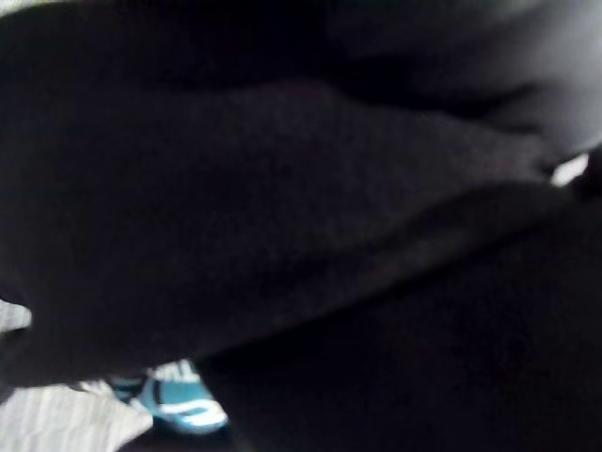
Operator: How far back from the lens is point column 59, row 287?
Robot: Around 6.6 cm.
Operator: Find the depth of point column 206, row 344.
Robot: 5.9 cm, roughly.
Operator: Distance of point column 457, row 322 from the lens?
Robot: 5.6 cm.
